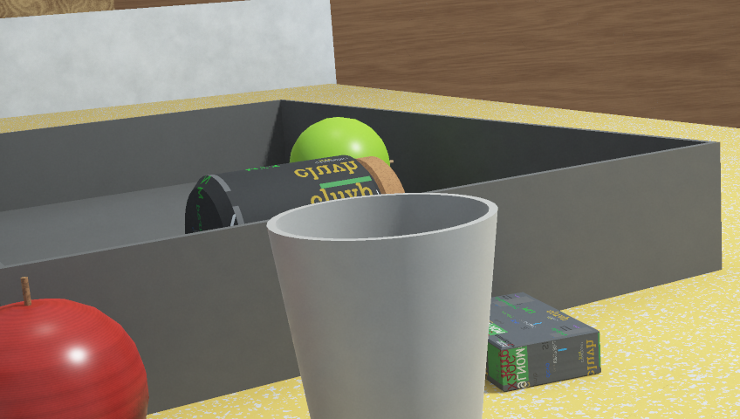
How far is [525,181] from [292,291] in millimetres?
223

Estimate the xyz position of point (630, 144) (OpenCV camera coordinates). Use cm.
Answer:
(16.3, -4.1, 67.6)

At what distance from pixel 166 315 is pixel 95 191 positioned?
0.609 metres

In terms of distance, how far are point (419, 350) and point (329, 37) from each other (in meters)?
2.049

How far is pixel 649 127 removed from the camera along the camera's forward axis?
1262 millimetres

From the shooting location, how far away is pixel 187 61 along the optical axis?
88.26 inches

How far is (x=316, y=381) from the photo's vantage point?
36.7cm

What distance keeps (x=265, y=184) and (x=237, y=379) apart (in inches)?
5.08

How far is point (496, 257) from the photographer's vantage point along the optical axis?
55.0 cm

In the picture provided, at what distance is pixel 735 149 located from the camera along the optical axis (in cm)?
105.8

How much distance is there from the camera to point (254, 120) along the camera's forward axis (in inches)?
44.04

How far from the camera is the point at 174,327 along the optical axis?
471 mm

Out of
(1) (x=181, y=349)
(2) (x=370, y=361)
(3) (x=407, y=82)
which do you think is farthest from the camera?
(3) (x=407, y=82)

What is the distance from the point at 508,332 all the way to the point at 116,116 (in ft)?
5.193

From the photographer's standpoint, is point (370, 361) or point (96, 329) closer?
point (370, 361)

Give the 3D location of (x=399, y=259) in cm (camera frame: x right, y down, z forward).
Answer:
(0.9, 1.6, 34.0)

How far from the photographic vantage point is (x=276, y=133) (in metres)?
1.133

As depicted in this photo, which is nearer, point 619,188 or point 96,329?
point 96,329

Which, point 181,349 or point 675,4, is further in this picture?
point 675,4

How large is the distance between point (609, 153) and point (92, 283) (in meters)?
0.369

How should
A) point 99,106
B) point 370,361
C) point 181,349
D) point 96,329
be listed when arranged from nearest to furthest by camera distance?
point 370,361
point 96,329
point 181,349
point 99,106

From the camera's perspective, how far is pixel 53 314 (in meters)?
0.380

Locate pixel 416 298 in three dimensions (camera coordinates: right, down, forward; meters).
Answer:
(0.015, 0.028, 0.345)
